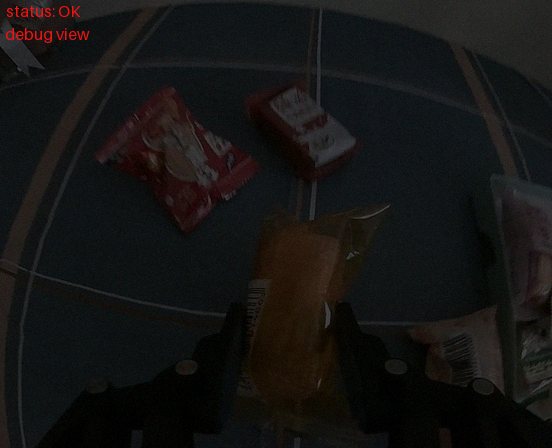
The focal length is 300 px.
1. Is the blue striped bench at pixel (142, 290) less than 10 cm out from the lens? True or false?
false
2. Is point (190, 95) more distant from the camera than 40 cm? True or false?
false
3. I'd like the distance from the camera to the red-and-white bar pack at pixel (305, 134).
19.2 cm
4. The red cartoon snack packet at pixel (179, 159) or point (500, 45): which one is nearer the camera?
the red cartoon snack packet at pixel (179, 159)
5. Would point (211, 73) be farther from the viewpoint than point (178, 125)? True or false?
true
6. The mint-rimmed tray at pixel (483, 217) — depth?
19.1 cm
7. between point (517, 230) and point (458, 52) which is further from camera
point (458, 52)
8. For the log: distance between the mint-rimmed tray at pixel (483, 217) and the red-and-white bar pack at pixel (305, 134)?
15.0 cm
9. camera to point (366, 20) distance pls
31.9 cm
